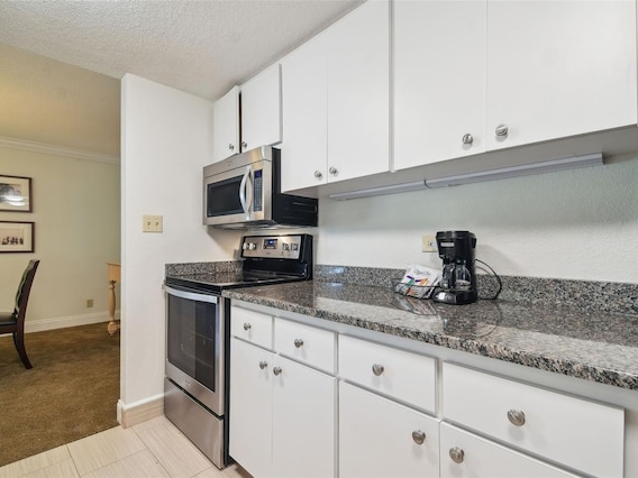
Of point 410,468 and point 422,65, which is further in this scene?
point 422,65

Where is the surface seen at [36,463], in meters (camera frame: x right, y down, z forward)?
(-1.44, 1.15, 1.68)

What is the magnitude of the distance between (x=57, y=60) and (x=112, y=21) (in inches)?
26.7

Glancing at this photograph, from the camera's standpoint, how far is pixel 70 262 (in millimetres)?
4228

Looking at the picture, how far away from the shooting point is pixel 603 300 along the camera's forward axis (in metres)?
1.05

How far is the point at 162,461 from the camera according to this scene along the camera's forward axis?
1.67m

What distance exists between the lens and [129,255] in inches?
79.9

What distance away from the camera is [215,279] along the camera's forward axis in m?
1.94

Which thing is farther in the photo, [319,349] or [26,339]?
[26,339]

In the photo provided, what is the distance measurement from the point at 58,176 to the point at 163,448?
154 inches

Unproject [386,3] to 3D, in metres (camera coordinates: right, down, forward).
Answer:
(0.28, -0.95, 1.27)

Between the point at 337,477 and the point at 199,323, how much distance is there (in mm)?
1050

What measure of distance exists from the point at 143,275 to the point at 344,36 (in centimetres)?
181

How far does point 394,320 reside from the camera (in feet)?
3.13

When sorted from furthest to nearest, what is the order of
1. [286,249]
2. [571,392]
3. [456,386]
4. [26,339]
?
[26,339] → [286,249] → [456,386] → [571,392]

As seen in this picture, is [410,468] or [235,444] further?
[235,444]

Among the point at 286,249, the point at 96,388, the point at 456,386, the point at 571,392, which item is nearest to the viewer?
the point at 571,392

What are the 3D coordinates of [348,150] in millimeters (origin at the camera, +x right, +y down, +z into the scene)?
(137, -399, 1433)

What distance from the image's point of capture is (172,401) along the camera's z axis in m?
2.02

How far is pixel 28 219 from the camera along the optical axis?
395 cm

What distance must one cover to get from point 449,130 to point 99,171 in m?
4.85

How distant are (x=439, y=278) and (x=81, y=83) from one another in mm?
2882

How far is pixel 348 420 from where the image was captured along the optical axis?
1040 mm
